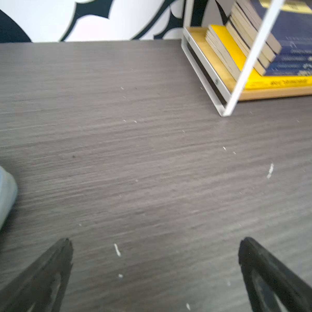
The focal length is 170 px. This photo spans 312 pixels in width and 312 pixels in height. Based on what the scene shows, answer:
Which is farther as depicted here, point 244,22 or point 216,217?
point 244,22

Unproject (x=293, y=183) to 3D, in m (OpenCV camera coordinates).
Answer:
(0.157, 0.029, 0.201)

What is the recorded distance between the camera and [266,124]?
25.3 centimetres

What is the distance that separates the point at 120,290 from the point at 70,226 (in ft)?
0.216

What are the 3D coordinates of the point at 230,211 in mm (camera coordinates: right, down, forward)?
(74, 51, 177)

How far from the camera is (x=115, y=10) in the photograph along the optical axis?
356 mm

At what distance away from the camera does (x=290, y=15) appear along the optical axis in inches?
9.88

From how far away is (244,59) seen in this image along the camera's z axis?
0.819ft

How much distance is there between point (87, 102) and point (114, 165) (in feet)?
0.369

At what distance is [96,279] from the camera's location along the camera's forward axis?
0.140 metres

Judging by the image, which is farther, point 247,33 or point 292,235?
point 247,33

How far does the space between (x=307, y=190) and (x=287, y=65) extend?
0.484 ft

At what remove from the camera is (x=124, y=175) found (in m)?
0.191

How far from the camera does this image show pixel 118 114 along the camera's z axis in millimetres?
243

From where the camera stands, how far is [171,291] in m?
0.140

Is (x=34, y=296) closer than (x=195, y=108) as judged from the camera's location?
Yes

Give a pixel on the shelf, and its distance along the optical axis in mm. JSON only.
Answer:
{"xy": [206, 64], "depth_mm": 273}

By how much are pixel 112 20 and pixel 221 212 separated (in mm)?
410
